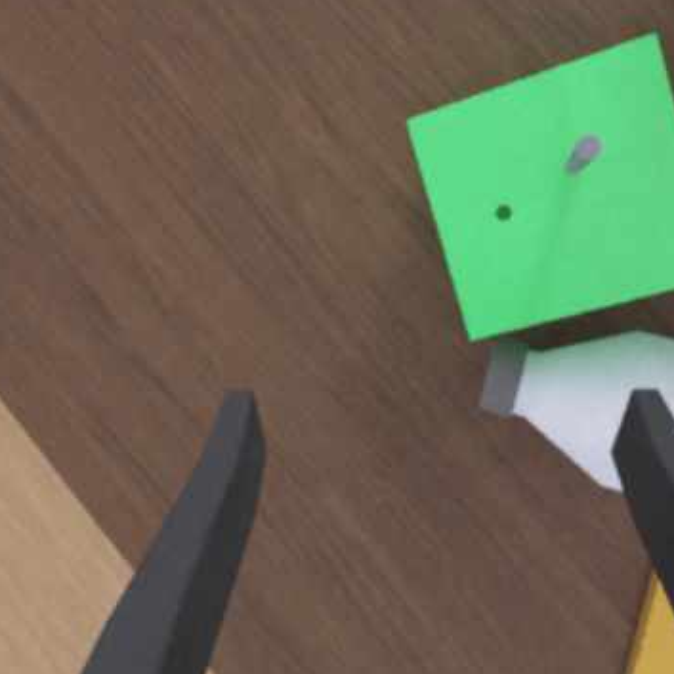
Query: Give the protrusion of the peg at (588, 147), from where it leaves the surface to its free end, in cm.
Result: 7 cm
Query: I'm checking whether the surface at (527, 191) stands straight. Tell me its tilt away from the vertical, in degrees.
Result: 90°
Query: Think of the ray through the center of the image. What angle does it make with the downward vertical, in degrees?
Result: 21°
